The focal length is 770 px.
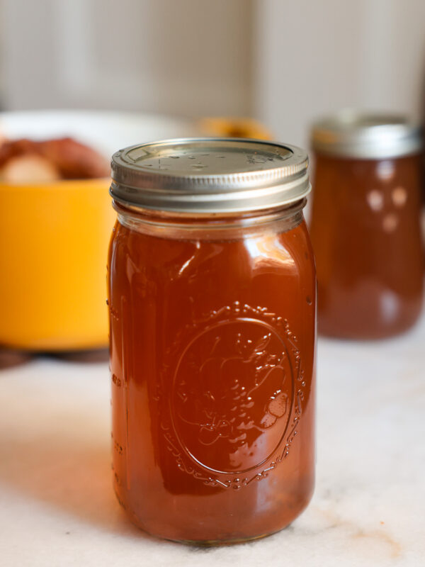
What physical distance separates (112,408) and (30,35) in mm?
2137

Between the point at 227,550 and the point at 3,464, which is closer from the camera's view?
the point at 227,550

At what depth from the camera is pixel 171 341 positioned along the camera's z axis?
1.62 feet

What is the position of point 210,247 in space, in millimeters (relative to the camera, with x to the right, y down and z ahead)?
(-2, -22, 481)

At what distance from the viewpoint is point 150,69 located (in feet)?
7.79

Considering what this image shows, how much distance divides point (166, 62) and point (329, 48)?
2.75 feet

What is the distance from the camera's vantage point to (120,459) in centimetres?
55

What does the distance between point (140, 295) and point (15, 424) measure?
0.27m

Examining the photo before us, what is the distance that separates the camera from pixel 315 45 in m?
1.65

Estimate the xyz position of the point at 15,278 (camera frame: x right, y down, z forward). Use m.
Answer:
(-0.20, -0.01, 0.78)

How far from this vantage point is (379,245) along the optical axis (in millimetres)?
849

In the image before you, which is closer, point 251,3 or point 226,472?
point 226,472

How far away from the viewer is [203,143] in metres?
0.57

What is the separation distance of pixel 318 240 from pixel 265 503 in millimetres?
416

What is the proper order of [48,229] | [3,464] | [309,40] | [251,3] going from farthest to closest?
[251,3] → [309,40] → [48,229] → [3,464]

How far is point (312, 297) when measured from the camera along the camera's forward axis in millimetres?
537

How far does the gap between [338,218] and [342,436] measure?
269 millimetres

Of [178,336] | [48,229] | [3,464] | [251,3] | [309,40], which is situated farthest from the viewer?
[251,3]

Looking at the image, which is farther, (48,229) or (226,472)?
(48,229)

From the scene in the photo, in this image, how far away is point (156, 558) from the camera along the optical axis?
1.69ft

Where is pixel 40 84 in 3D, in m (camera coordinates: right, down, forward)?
(-0.56, -0.65, 2.50)

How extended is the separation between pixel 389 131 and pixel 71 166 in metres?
0.35

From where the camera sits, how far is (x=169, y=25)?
2311mm
